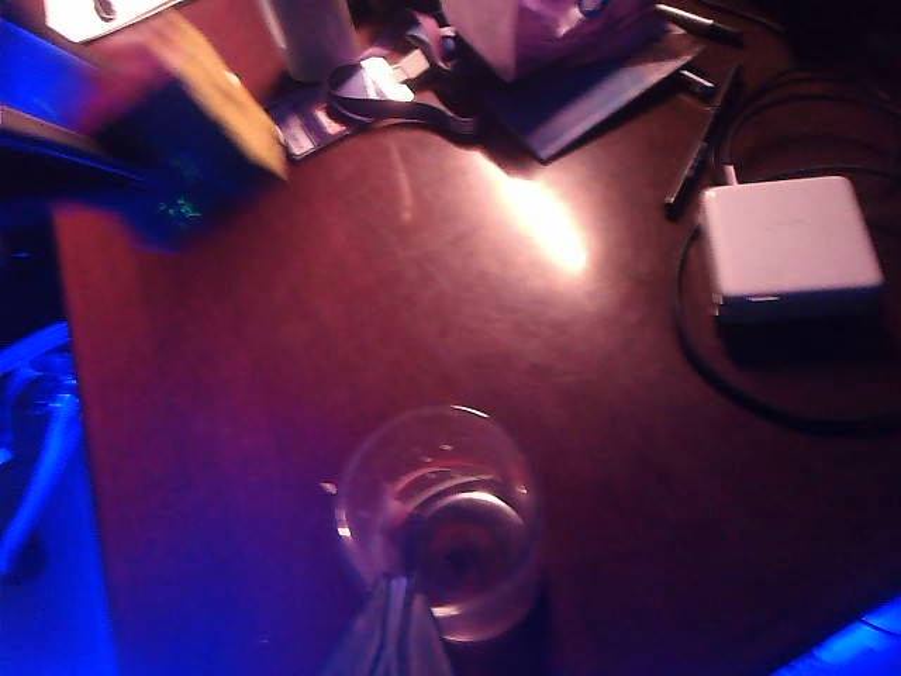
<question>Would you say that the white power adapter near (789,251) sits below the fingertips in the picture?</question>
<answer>no</answer>
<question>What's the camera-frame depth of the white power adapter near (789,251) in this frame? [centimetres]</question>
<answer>about 34 cm</answer>
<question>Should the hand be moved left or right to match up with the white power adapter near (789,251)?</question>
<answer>right</answer>
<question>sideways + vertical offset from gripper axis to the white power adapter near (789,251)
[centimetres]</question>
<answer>18 cm right; 6 cm down</answer>
